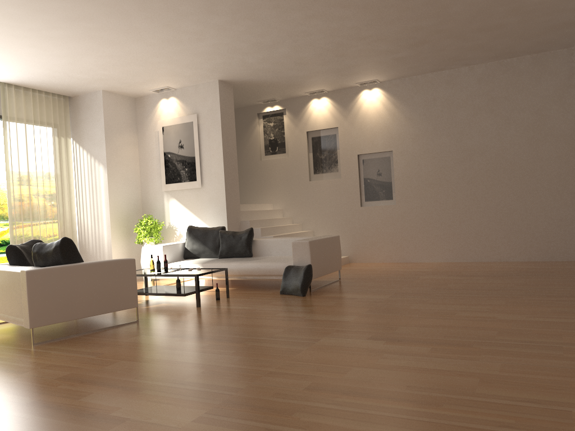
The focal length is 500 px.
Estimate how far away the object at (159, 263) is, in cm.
711.7
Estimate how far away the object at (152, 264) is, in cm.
716.4
